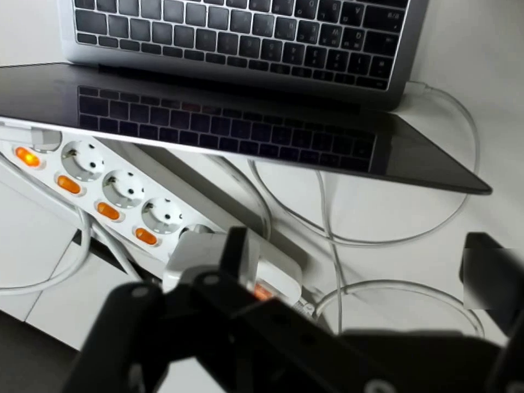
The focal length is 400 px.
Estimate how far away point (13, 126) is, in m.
0.33
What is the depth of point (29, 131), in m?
0.33
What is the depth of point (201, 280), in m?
0.11
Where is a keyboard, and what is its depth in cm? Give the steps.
Location: (322, 40)
Edges: (89, 45), (397, 45)
Apparent size = 397 - 89 = 308 px
Physical size ~ 27.1 cm
Distance = focal length * physical size / apparent size = 400 * 27.1 / 308 = 35.2 cm
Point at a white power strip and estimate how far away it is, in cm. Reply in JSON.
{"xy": [136, 197], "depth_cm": 39.1}
